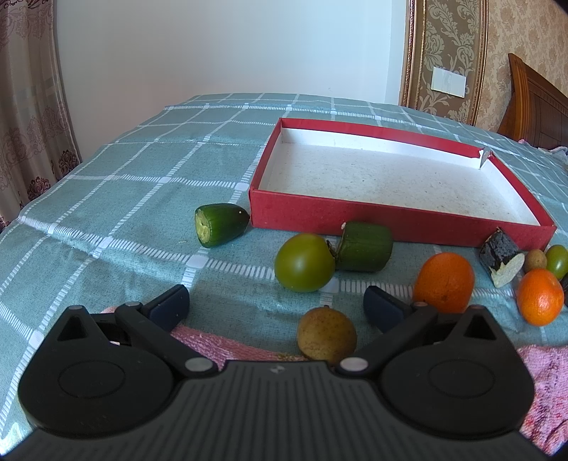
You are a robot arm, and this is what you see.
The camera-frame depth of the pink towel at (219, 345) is 4.6 inches.
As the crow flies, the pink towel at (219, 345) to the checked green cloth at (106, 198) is 8.6 inches.
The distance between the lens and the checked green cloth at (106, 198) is 9.5 inches.
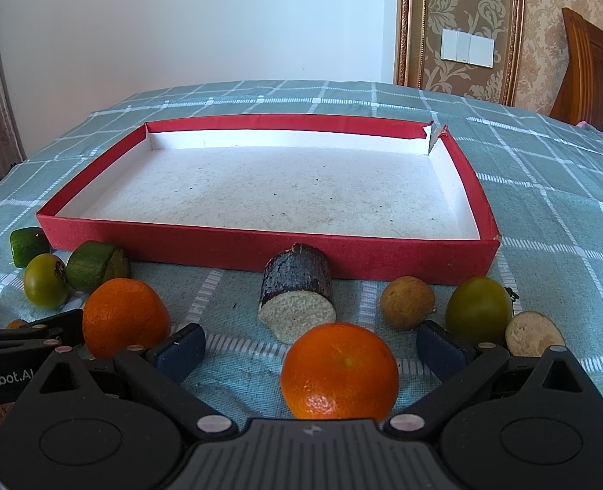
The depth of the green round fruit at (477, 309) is 5.2 inches.
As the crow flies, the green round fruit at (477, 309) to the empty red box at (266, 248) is 4.3 inches.
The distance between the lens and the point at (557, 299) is 6.3 inches.
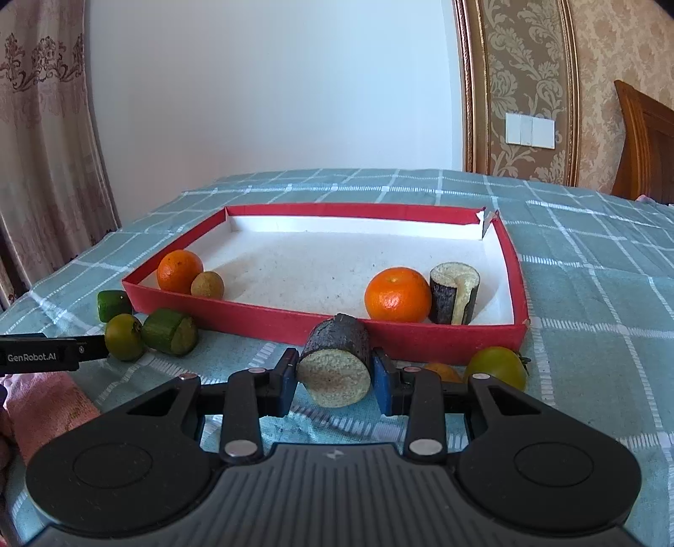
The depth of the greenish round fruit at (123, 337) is 7.4 inches.
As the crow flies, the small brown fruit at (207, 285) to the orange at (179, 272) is 1.2 inches.
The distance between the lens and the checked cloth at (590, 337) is 6.8 inches.
